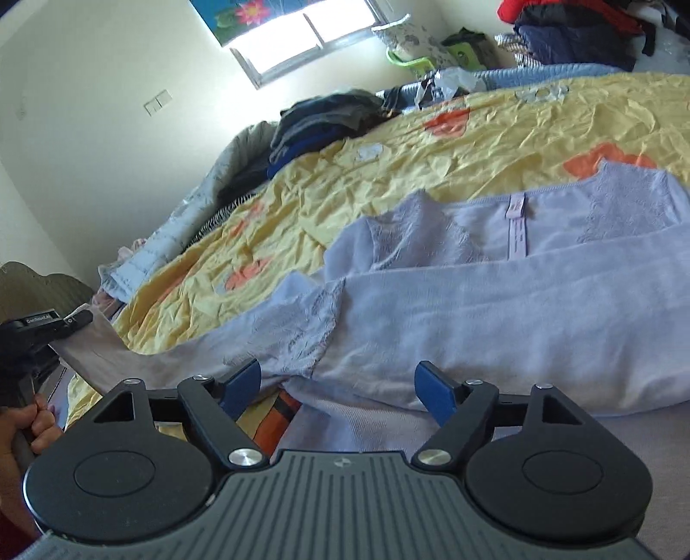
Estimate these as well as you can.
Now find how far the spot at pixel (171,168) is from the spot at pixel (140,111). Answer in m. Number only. 0.462
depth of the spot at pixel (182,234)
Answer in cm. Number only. 88.3
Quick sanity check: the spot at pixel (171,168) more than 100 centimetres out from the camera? Yes.
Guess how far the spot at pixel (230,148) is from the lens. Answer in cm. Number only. 102.6
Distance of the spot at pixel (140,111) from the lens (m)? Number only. 1.510
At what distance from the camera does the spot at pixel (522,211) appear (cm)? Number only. 21.4
